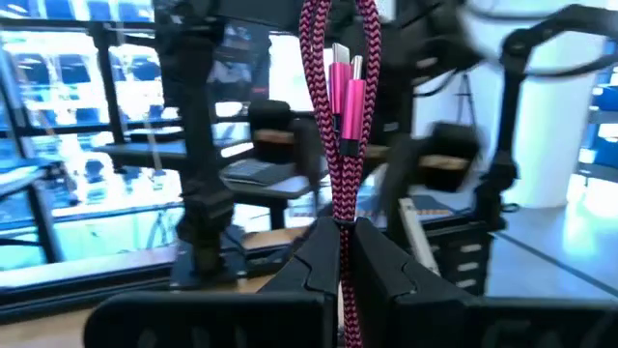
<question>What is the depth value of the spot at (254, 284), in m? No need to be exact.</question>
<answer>0.54 metres.</answer>
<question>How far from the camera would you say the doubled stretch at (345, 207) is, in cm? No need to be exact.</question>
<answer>Maybe 10 centimetres.</answer>
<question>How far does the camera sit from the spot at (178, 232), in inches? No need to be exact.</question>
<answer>Looks like 20 inches.</answer>
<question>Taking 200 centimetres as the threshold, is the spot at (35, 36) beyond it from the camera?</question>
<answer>Yes.</answer>
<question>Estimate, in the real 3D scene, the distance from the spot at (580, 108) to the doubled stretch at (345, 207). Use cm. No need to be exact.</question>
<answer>approx 345 centimetres</answer>
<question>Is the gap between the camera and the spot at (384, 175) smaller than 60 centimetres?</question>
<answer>Yes.</answer>
